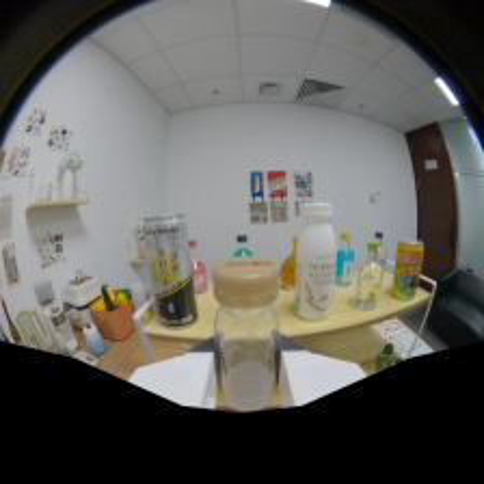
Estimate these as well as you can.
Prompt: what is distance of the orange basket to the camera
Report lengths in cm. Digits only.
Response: 57.0

